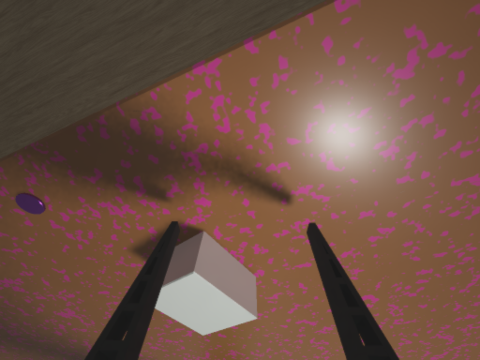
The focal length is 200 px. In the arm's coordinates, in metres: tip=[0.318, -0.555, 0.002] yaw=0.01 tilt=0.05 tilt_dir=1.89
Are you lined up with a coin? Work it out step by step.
Coin: at (30, 203)
Spot straight below the gripper: (243, 205)
Offset right in the picture ≈ -0.171 m
Offset up in the picture ≈ -0.001 m
Picture right, in the arm's axes = (cos(yaw), sin(yaw)) = (cos(0.01), sin(0.01)) = (1.000, 0.010)
Picture up, in the arm's axes = (-sin(yaw), cos(yaw)) = (-0.010, 1.000)
Move = offset right * picture right + offset up * picture up = -0.171 * (1.000, 0.010) + (-0.001) * (-0.010, 1.000) = (-0.171, -0.003) m
New position = tip + move = (0.318, -0.555) + (-0.171, -0.003) = (0.147, -0.558) m
Length of the move = sqrt((-0.171)^2 + (-0.003)^2) = 0.171 m
Lined up (within 0.02 m)? 0.171 >= 0.02, so no
